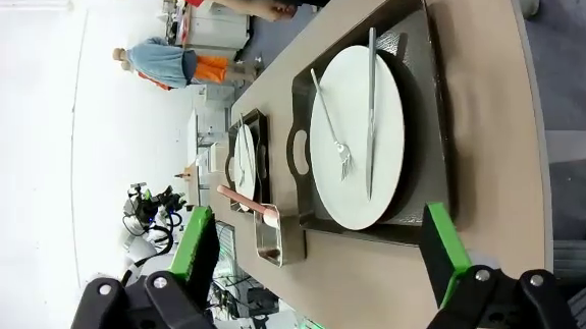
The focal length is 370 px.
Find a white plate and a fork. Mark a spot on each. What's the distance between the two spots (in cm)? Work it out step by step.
White plate: pixel (344, 78), depth ≈ 55.1 cm
Fork: pixel (342, 150), depth ≈ 55.0 cm
Offset across the image ≈ 10.7 cm
Depth offset = 55.1 − 55.0 = 0.1 cm
Distance = √(offset across the image² + depth offset²) = √(10.7² + 0.1²) = 10.7 cm
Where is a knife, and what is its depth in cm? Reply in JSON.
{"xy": [372, 32], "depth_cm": 46.4}
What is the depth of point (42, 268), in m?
3.385
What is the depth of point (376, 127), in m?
0.477
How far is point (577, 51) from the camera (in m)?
0.968
